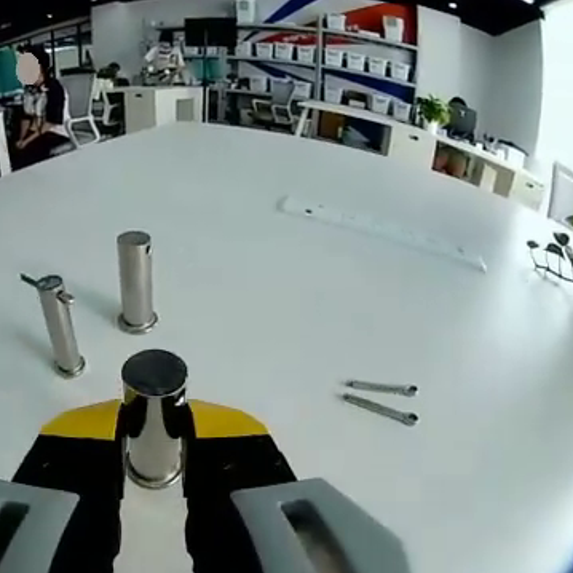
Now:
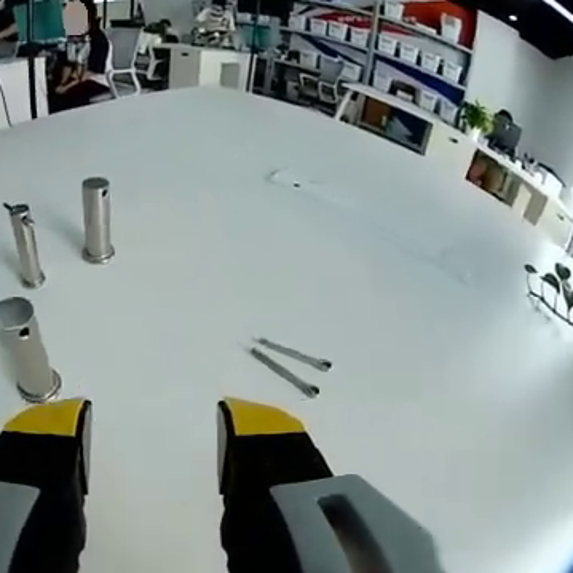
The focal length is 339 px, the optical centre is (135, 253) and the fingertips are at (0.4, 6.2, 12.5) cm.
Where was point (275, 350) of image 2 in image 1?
[365, 389]
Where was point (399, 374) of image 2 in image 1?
[471, 377]
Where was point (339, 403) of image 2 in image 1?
[434, 423]
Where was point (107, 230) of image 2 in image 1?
[149, 293]
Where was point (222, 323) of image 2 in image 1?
[304, 374]
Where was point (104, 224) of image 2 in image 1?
[146, 286]
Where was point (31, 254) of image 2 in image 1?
[67, 335]
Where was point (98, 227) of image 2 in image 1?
[139, 291]
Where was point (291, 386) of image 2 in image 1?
[389, 421]
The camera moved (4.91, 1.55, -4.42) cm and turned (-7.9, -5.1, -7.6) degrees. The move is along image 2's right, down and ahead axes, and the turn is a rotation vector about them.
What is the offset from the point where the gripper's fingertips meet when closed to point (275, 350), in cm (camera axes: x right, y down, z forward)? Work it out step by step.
Same point in image 1: (365, 389)
Lens distortion: too large to triangulate
Estimated depth ≈ 20.0 cm
Right of the camera ≈ 9.0 cm
Down from the camera ≈ 6.3 cm
Offset = (right, down, depth) - fingertips = (9.0, 6.3, 20.0) - (0.4, 6.2, 12.5) = (8.6, 0.1, 7.5) cm
If I closed now, would that point be between the fingertips? no
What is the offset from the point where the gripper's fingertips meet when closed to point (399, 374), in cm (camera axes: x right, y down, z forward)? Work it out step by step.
Same point in image 1: (471, 377)
Lens distortion: too large to triangulate
Estimated depth ≈ 17.4 cm
Right of the camera ≈ 18.7 cm
Down from the camera ≈ 8.6 cm
Offset = (right, down, depth) - fingertips = (18.7, 8.6, 17.4) - (0.4, 6.2, 12.5) = (18.3, 2.4, 4.9) cm
If I closed now, would that point be between the fingertips? no
